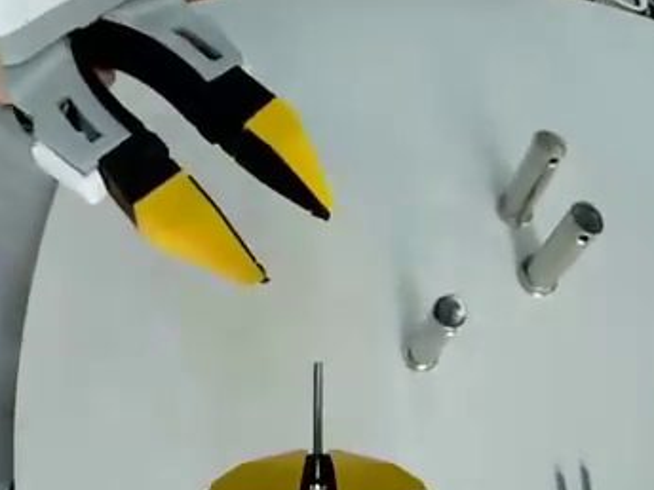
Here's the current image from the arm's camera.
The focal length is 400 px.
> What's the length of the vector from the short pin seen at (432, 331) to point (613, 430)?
about 14.0 cm
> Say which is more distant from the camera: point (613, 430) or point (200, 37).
point (613, 430)
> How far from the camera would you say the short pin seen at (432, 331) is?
about 15.1 cm
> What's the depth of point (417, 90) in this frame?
about 30.4 cm
